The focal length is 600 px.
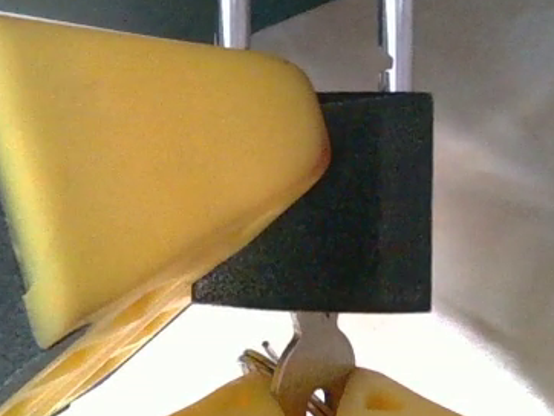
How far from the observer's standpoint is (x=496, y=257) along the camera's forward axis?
103 millimetres

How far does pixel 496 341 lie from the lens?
0.104 meters

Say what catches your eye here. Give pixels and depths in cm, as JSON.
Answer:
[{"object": "padlock", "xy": [346, 207], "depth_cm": 7.3}]

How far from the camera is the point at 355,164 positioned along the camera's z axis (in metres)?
0.073

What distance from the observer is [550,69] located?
95mm

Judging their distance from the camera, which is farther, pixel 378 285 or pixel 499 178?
pixel 499 178

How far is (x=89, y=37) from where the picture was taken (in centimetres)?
6.4

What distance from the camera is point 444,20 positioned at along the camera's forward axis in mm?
109

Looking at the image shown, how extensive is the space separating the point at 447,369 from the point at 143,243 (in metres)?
0.073

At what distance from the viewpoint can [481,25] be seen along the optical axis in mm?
104

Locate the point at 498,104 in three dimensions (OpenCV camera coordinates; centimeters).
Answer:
(3.8, -1.8, 10.2)

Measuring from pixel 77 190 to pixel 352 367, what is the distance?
0.165ft

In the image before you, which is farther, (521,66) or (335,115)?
(521,66)

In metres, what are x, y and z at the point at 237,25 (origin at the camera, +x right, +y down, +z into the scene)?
(-0.005, -0.025, 0.082)

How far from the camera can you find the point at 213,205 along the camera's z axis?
6.4 centimetres

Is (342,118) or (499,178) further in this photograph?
(499,178)

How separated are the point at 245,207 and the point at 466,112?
0.058 metres
